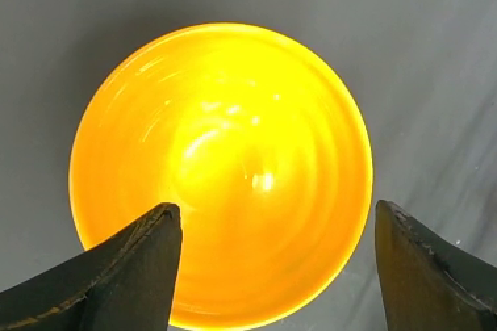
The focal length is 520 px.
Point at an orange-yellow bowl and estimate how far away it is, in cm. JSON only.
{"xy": [226, 121], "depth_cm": 23.8}
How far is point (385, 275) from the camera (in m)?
0.134
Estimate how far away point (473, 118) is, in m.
0.305
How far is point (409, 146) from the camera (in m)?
0.291
